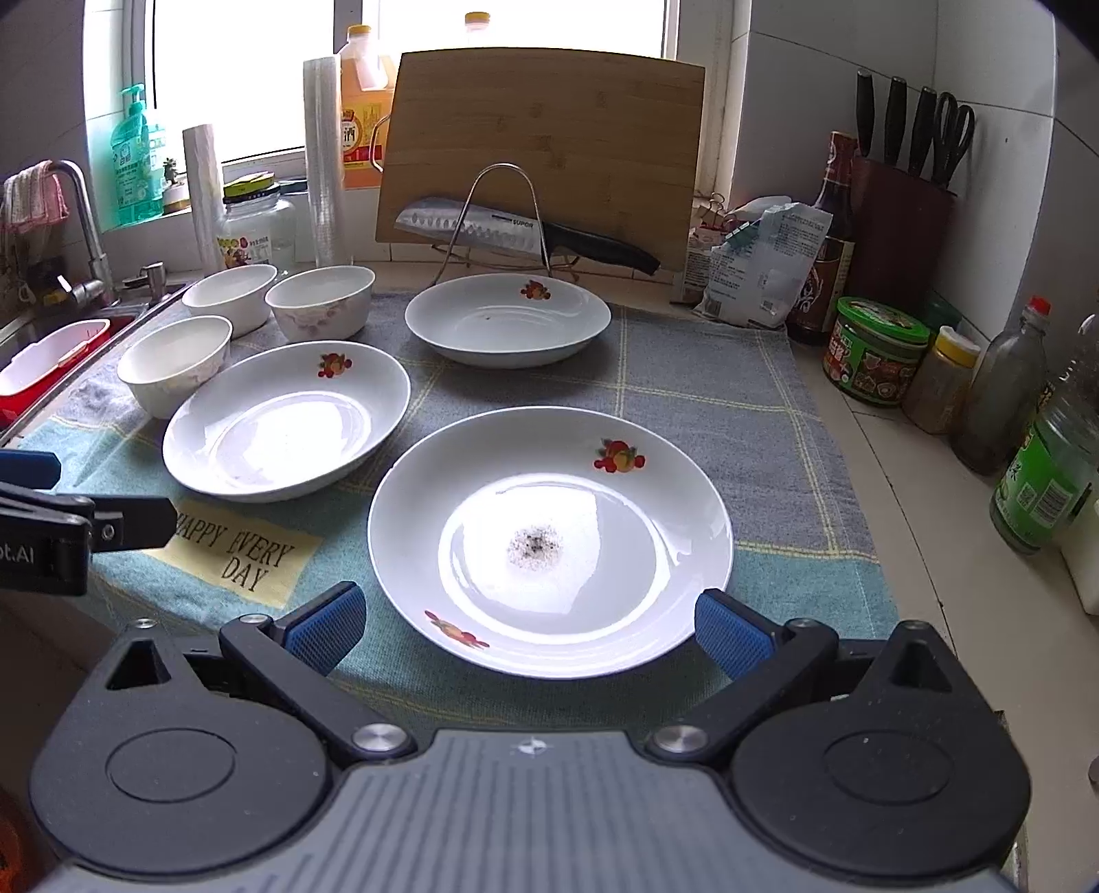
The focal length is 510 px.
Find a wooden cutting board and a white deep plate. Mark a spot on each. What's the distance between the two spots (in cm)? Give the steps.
Wooden cutting board: pixel (601, 128), depth: about 45.8 cm
White deep plate: pixel (532, 559), depth: about 26.2 cm
Offset in the image plane: about 42.1 cm
Depth offset = 45.8 - 26.2 = 19.6 cm
Distance = sqrt(offset in the image plane^2 + depth offset^2) = sqrt(42.1^2 + 19.6^2) = 46.4 cm
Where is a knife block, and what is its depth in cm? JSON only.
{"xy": [902, 215], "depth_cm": 38.9}
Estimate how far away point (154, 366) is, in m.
0.359
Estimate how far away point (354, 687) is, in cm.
20.7
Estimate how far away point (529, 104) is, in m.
0.458
